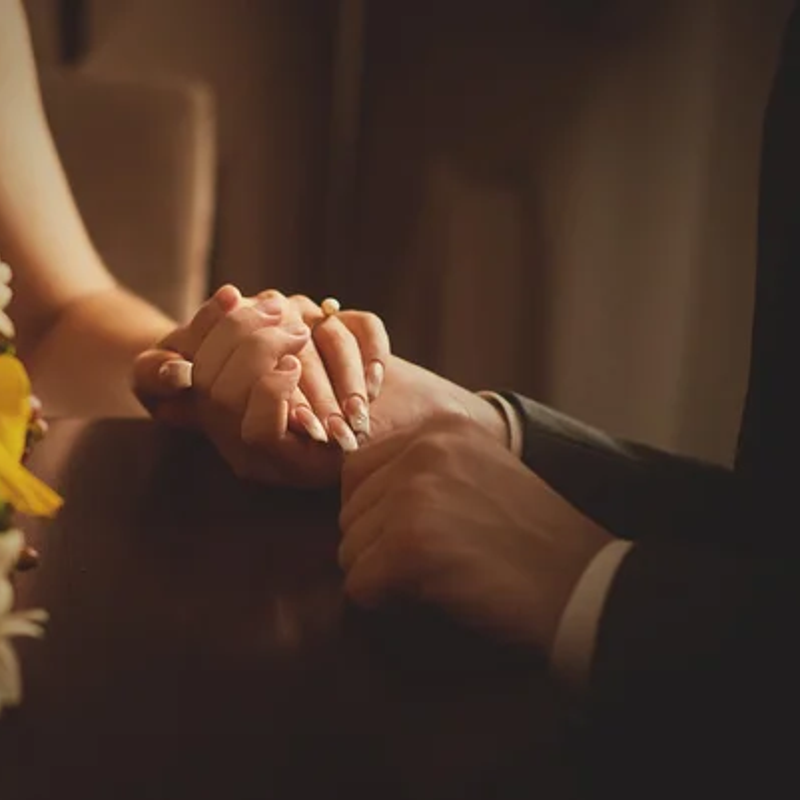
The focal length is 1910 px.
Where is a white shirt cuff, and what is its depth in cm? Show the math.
Location: (585, 617)
Edges: (563, 681), (613, 541)
Size in pixels = sqrt((613 - 563)^2 + (681 - 541)^2) = 149 px
True size: about 7.2 cm
Depth = focal length * true size / size in pixels = 1910 * 7.2 / 149 = 92.3 cm
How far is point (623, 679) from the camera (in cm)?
90.5
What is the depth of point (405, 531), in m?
0.998
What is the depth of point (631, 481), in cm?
121.8
